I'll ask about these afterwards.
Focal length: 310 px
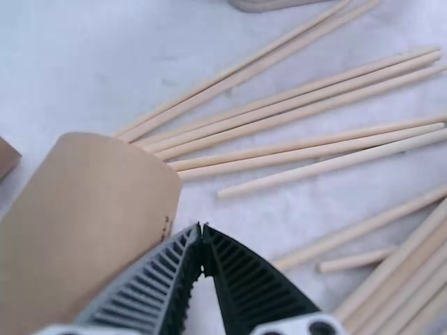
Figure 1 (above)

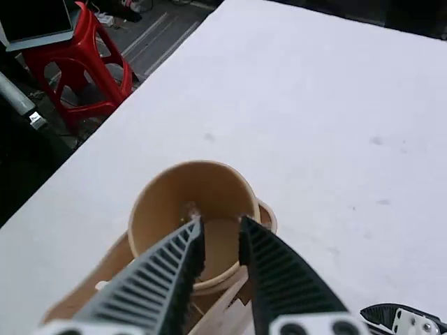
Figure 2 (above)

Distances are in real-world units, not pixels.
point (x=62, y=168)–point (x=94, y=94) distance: 109.8cm
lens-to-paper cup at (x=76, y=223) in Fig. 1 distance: 11.9cm
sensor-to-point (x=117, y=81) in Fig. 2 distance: 142.9cm
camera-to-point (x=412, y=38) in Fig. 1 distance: 19.4cm
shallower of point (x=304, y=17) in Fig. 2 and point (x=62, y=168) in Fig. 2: point (x=62, y=168) in Fig. 2
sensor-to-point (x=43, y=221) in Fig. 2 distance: 40.5cm
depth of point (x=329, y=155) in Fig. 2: 38.4cm
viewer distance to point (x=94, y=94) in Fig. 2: 142.8cm
